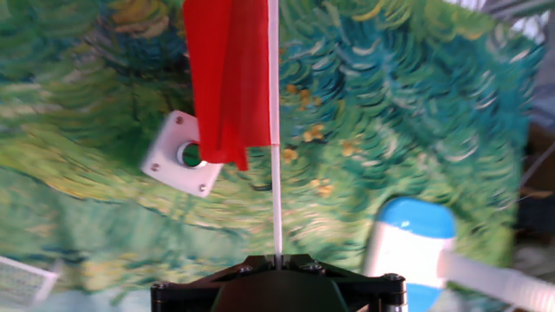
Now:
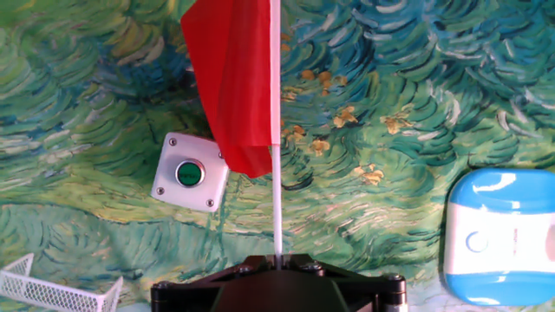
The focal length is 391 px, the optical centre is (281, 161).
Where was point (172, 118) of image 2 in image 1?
[159, 98]
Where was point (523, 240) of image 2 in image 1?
[424, 257]
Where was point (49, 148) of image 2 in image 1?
[8, 100]
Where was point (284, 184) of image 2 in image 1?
[253, 184]
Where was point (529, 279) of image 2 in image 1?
[423, 289]
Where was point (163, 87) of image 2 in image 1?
[156, 65]
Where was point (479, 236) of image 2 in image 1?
[396, 250]
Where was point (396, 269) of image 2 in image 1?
hidden
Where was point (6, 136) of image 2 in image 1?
out of view
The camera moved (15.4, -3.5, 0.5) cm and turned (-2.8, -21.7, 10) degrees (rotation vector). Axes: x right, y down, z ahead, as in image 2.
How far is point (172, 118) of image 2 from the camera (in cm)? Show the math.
In image 1: (159, 98)
Lens distortion: small
Corrected for the turn = (159, 98) rotated by (2.8, 21.7, -10) degrees = (300, 90)
Shift in x = 300 - 172 = 128 px
Pixels from centre = 300 - 281 = 19 px
Depth = (focal length * move right - pixels from centre * move ahead) / shift = (391 * 15.4 - 19 * 0.5) / 128 = (6021.4 - 9.5) / 128 = 6011.9 / 128 = 47.0 cm
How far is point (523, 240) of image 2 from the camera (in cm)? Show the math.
In image 1: (424, 257)
Lens distortion: small
Corrected for the turn = (424, 257) rotated by (2.8, 21.7, -10) degrees = (645, 212)
Shift in x = 645 - 523 = 122 px
Pixels from centre = 645 - 281 = 364 px
Depth = (focal length * move right - pixels from centre * move ahead) / shift = (391 * 15.4 - 364 * 0.5) / 122 = (6021.4 - 182) / 122 = 5839.4 / 122 = 47.9 cm
